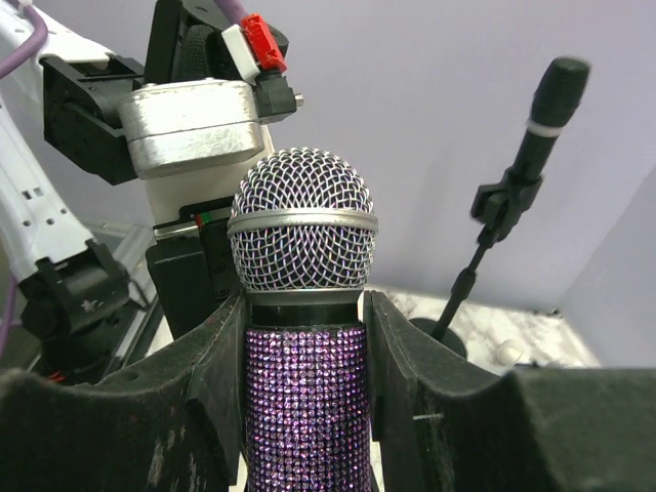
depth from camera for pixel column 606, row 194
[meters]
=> It's about 0.690 m away.
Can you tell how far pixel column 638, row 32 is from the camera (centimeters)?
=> 55.8 cm from the camera.
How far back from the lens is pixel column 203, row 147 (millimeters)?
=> Looks like 128 mm.
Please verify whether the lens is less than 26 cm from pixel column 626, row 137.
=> no
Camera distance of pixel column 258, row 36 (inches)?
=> 5.5 in from the camera.
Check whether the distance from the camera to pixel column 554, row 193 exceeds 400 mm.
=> yes
